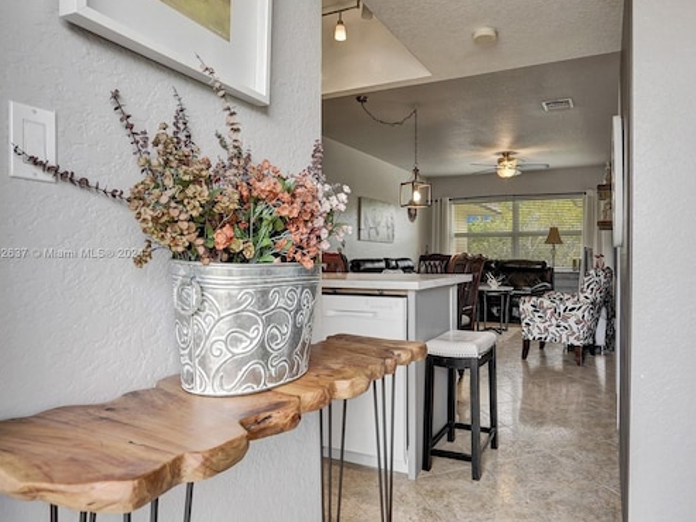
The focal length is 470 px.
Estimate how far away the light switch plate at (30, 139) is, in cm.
73.7
